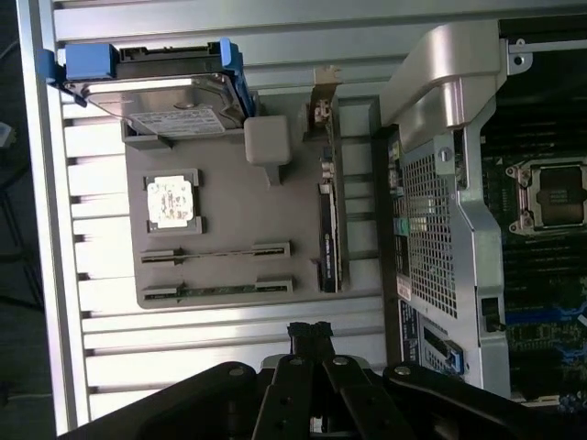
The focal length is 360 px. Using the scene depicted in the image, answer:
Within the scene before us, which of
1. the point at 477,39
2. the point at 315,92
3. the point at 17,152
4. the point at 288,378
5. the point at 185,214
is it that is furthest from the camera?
the point at 17,152

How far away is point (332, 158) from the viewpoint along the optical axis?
29.1 centimetres

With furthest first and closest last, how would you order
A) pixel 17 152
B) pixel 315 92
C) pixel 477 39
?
pixel 17 152, pixel 315 92, pixel 477 39

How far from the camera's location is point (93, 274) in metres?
0.375

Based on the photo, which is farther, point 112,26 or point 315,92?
point 112,26

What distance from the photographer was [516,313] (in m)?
0.357

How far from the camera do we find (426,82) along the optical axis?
0.216 metres

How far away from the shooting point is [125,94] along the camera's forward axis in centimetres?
22.8

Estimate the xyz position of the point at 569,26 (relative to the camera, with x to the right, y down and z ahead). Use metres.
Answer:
(0.158, -0.114, 0.205)

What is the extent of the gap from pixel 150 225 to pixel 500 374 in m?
0.309

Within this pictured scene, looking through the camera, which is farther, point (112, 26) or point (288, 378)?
point (112, 26)

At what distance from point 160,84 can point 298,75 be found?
7.33 inches

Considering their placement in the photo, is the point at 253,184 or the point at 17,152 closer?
the point at 253,184

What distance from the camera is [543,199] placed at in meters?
0.354

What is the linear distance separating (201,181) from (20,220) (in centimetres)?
114.3

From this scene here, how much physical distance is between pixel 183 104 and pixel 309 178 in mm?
148

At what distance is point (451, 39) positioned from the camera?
205 mm

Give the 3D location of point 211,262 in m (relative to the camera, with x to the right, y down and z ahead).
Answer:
(-0.081, 0.038, 0.362)

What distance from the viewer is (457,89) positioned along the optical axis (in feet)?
0.687

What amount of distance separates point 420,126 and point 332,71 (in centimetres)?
7.8

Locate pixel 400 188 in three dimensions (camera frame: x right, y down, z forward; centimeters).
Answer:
(9.8, -3.3, 32.8)

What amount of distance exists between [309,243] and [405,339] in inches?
5.34

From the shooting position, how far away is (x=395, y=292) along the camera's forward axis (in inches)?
14.09
